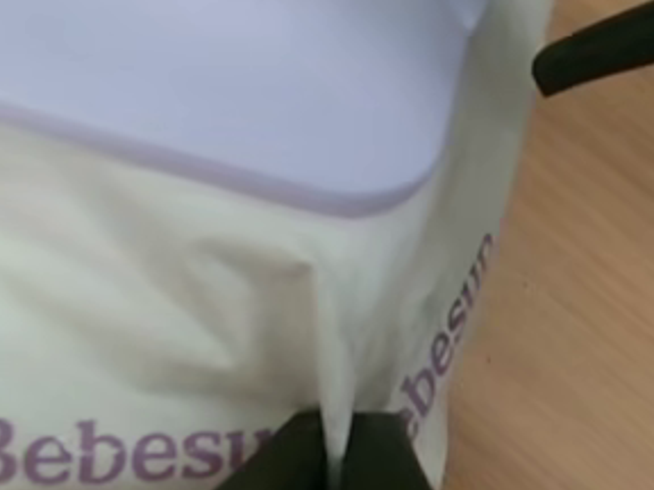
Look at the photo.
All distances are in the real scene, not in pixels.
distance from pixel (x=641, y=343) to pixel (x=128, y=441) is roughly 17 centimeters
From the viewpoint of this photo, pixel (x=253, y=139) is 12 centimeters away.
In this image, the depth of pixel (x=641, y=343) is roughly 24 centimeters.
